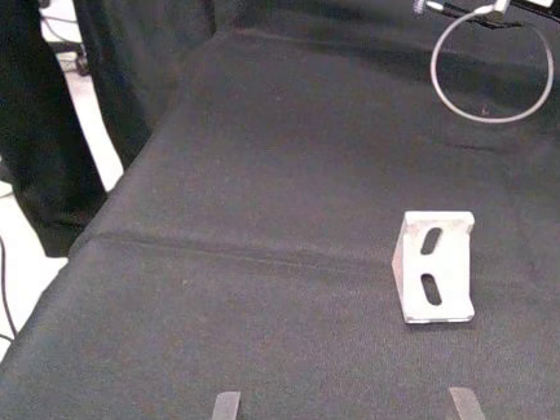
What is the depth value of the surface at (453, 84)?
Its depth is about 0.427 m.
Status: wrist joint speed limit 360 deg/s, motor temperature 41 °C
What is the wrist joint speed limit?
360 deg/s
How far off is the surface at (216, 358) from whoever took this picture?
The camera is 0.236 m from the surface at (216, 358).
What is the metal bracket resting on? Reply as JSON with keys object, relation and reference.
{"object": "metal bracket", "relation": "on", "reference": "dark cloth"}
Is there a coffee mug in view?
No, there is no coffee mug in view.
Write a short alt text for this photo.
A silver metal bracket with two slots stands on a dark cloth in front of a pair of gripper fingers.
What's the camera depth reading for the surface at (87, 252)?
Roughly 0.279 m.
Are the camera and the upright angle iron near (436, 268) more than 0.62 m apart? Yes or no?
no
